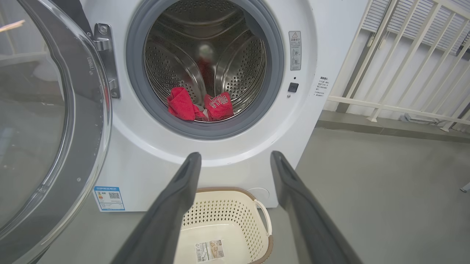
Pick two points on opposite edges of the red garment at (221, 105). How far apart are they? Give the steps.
Physical size ~ 7.1 cm
Endpoints: (206, 108), (231, 104)
Size in the image = sqrt((231 - 206)**2 + (108 - 104)**2) = 25 px
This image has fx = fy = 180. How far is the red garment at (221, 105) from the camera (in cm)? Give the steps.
Depth = focal length * physical size / size in the image = 180 * 7.1 / 25 = 51.1 cm
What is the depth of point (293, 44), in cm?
37.8
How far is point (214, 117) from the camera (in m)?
0.502
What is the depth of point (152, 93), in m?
0.411
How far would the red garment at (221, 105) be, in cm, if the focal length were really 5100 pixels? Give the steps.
Depth = focal length * physical size / size in the image = 5100 * 7.1 / 25 = 1448.4 cm
